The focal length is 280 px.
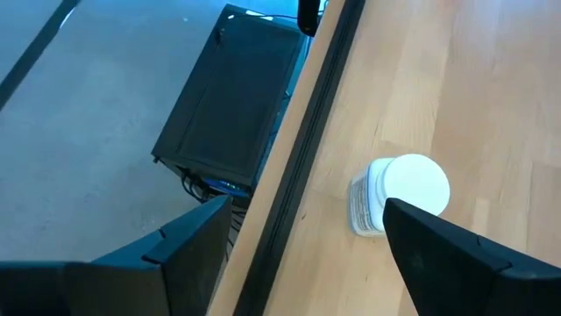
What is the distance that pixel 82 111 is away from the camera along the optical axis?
3.735 ft

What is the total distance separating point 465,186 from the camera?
250 mm

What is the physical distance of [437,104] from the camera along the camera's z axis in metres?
0.274

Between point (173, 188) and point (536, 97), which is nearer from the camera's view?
point (536, 97)

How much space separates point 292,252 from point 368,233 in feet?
0.201

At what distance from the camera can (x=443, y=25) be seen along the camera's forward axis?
0.996 ft

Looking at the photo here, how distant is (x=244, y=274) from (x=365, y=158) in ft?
0.462

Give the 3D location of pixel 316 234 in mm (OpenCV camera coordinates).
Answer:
(28, 60, 231)

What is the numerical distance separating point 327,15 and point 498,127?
0.655 feet

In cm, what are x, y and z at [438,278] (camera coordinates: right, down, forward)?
(4.1, 3.1, 7.4)

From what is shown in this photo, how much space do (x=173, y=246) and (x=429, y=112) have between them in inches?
10.69

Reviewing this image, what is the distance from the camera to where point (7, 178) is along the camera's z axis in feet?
3.420

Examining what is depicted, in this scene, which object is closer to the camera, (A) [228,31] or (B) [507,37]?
(B) [507,37]

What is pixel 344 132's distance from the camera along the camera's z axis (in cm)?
26.1

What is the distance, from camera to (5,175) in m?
1.046

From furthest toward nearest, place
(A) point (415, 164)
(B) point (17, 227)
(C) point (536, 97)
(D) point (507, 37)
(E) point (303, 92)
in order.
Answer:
1. (B) point (17, 227)
2. (D) point (507, 37)
3. (C) point (536, 97)
4. (E) point (303, 92)
5. (A) point (415, 164)

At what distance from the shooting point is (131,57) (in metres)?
1.227
